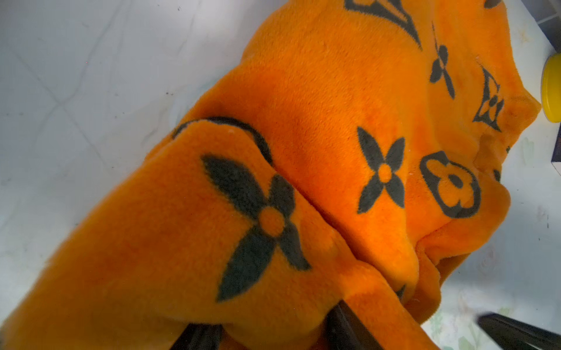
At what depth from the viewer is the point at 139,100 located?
0.103m

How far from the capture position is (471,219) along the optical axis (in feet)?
0.460

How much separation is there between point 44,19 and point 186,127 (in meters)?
0.086

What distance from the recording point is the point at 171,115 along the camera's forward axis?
0.109 meters

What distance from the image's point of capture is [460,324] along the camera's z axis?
9.00 inches

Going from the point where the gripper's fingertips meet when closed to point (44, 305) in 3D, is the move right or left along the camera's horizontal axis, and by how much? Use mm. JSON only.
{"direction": "left", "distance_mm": 61}

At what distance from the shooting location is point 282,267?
70 mm

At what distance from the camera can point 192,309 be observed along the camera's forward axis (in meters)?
0.059

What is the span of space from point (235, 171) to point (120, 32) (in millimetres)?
96

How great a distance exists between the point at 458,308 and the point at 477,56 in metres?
0.246

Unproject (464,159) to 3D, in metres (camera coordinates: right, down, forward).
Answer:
(0.147, -0.017, 0.153)

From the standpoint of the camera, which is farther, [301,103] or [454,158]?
[454,158]

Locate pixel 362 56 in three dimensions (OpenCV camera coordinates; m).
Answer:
(0.037, -0.051, 0.085)

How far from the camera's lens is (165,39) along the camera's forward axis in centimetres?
10.6

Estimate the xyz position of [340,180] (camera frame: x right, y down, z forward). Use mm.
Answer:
(29, -1, 87)

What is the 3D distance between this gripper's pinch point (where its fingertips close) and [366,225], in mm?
54

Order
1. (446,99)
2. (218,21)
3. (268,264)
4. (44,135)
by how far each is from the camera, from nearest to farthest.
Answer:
(268,264)
(44,135)
(218,21)
(446,99)

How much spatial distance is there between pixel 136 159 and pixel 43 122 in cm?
3.9

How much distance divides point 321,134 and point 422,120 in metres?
0.083

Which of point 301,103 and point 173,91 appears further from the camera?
point 173,91

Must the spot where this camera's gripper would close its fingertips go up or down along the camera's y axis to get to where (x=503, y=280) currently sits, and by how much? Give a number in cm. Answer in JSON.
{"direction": "down", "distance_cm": 7.2}

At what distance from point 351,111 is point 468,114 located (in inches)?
6.34

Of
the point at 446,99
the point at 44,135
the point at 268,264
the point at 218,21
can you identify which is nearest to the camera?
the point at 268,264

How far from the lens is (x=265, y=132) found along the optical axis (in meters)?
0.082

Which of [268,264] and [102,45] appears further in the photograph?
[102,45]

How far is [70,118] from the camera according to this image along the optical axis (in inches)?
3.69

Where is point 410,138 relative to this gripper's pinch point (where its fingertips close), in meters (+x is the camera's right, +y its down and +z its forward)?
(0.078, -0.074, 0.018)
